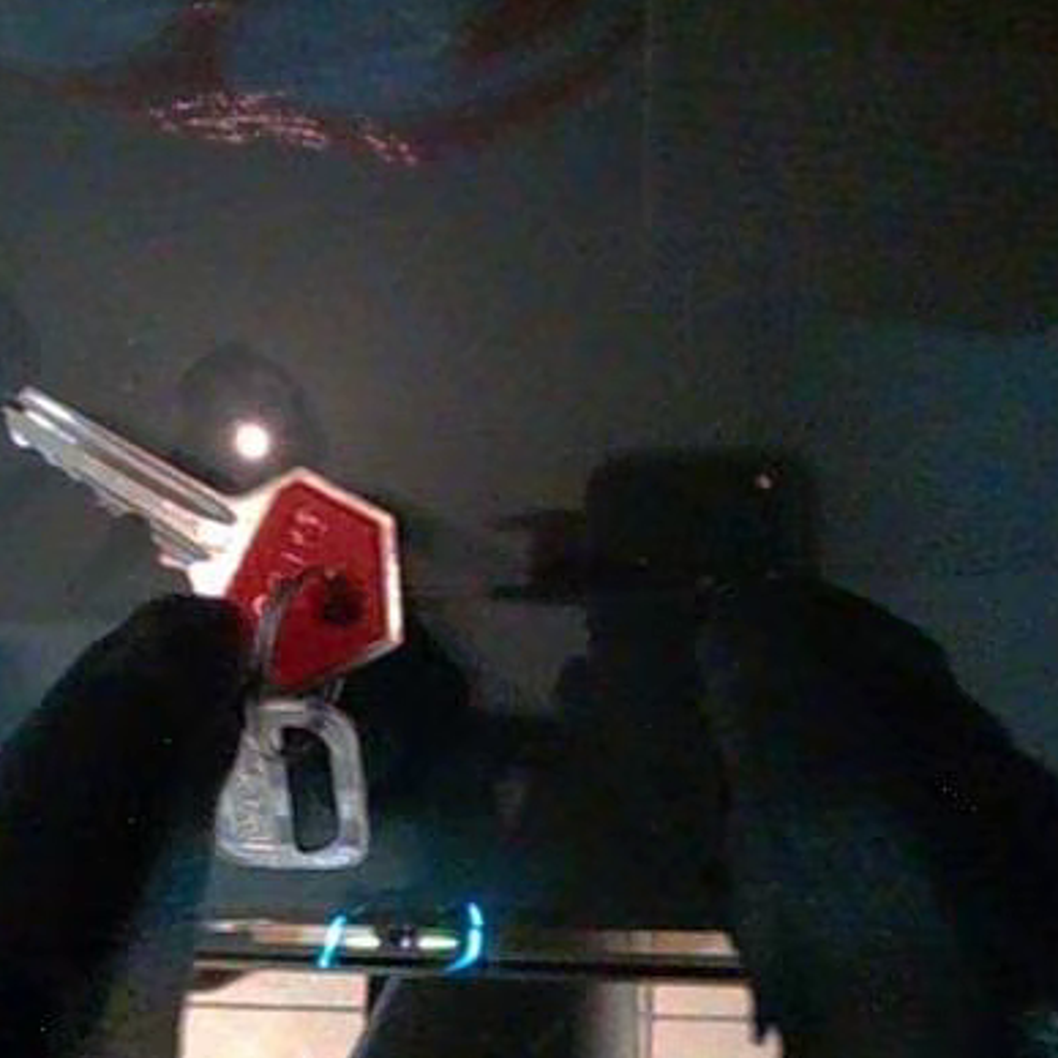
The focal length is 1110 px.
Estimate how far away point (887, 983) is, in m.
0.063
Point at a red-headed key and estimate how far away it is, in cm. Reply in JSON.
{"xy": [290, 530], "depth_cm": 12.2}
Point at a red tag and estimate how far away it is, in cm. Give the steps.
Location: (344, 614)
Edge pixels: (277, 492), (361, 661)
Apparent size = √((361 − 277)² + (661 − 492)²) = 189 px
True size ≈ 2.1 cm
Distance from the camera = focal length × true size / apparent size = 1110 × 2.1 / 189 = 12.3 cm
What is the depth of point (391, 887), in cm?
12.9
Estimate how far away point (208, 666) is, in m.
0.090
